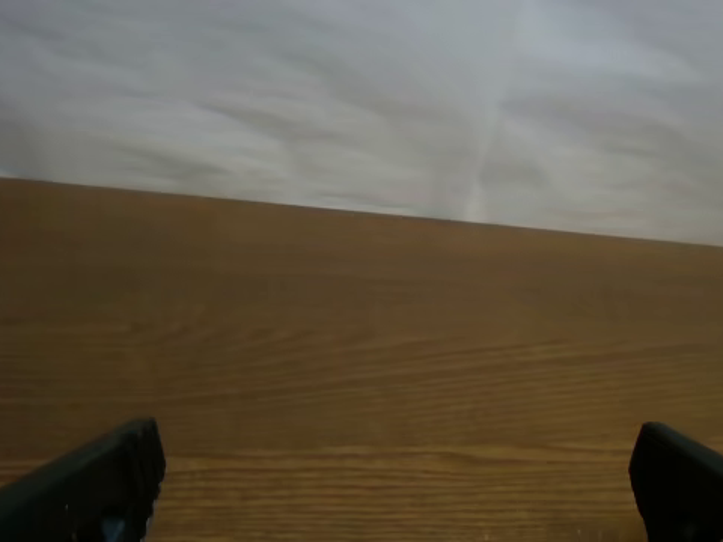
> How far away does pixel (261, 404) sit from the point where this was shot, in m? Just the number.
0.336
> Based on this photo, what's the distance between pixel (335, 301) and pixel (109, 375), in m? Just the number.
0.193
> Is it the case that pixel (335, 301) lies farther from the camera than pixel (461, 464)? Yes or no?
yes
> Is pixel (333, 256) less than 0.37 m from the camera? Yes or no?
no
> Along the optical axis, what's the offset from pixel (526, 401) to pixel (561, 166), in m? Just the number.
0.278
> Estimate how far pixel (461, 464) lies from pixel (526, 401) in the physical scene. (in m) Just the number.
0.091
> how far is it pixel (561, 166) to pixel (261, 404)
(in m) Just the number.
0.520
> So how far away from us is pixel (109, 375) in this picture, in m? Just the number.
0.341
